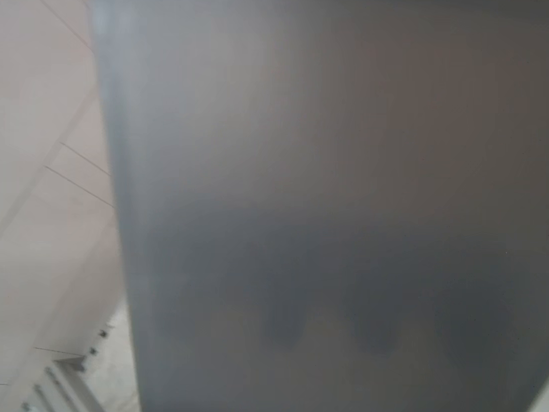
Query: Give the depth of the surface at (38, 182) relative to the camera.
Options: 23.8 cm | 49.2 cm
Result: 49.2 cm
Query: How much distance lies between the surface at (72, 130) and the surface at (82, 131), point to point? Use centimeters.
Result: 1.3 cm
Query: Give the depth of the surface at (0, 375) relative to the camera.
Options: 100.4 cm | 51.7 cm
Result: 51.7 cm
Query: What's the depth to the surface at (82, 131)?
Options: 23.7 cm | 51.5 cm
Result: 51.5 cm
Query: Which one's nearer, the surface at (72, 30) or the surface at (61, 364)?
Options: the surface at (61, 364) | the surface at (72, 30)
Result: the surface at (72, 30)
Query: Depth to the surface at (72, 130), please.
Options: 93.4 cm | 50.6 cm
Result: 50.6 cm
